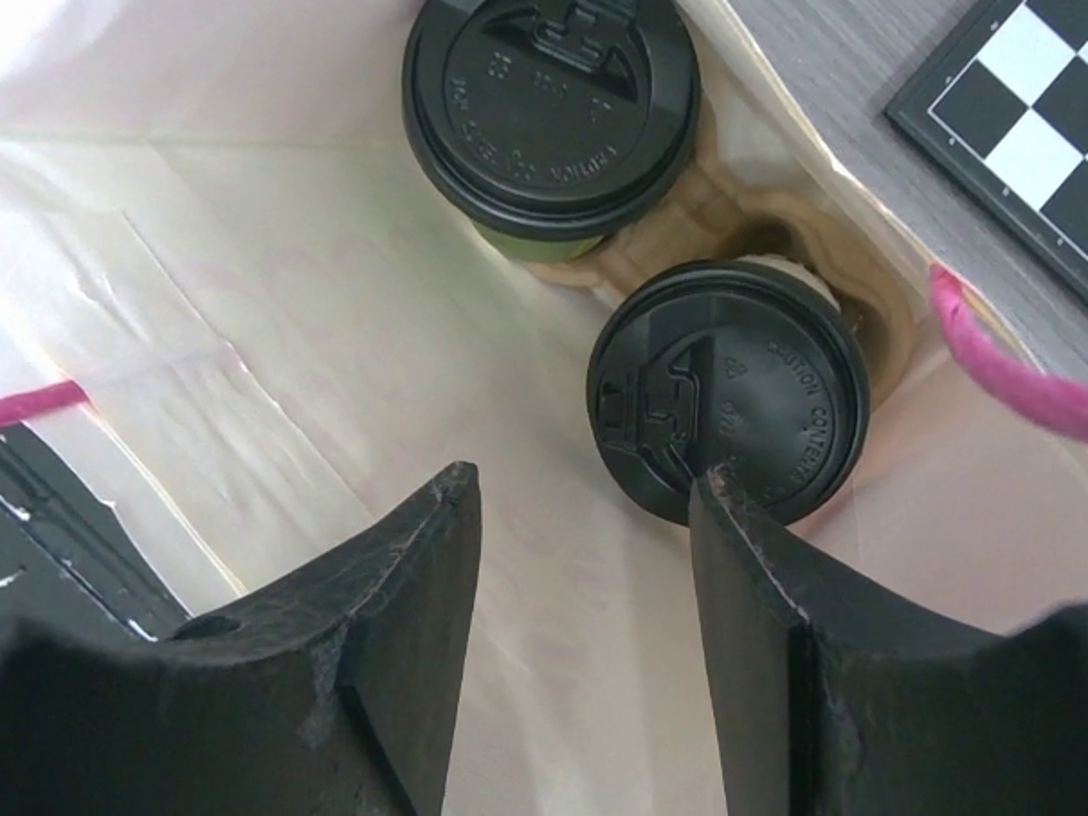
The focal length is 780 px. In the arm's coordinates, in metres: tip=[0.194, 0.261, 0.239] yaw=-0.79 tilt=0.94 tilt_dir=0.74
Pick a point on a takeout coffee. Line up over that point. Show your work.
Takeout coffee: at (548, 67)
Where the gripper would land: (565, 461)
Gap right in the image: about -0.007 m
Gap up in the image: about 0.112 m
Image right, in the arm's axes = (cos(yaw), sin(yaw)) = (cos(-0.79), sin(-0.79)) = (0.704, -0.710)
Image up, in the arm's axes = (-sin(yaw), cos(yaw)) = (0.710, 0.704)
Move = gap right * image right + gap up * image up = -0.007 * (0.704, -0.710) + 0.112 * (0.710, 0.704) = (0.075, 0.084) m
Target = tip + move = (0.194, 0.261) + (0.075, 0.084) = (0.269, 0.345) m
Length of the move = sqrt(0.075^2 + 0.084^2) = 0.113 m
Lined up to begin with (within 0.02 m)? 0.113 >= 0.02, so no
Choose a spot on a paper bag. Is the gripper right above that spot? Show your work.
Paper bag: at (166, 231)
Where the gripper would land: (565, 461)
Gap right in the image: about -0.090 m
Gap up in the image: about 0.055 m
Image right, in the arm's axes = (cos(yaw), sin(yaw)) = (cos(-0.79), sin(-0.79)) = (0.704, -0.710)
Image up, in the arm's axes = (-sin(yaw), cos(yaw)) = (0.710, 0.704)
Move = gap right * image right + gap up * image up = -0.090 * (0.704, -0.710) + 0.055 * (0.710, 0.704) = (-0.024, 0.103) m
Target = tip + move = (0.194, 0.261) + (-0.024, 0.103) = (0.170, 0.364) m
Length of the move = sqrt((-0.024)^2 + 0.103^2) = 0.106 m
Lined up (within 0.02 m)? 0.106 >= 0.02, so no
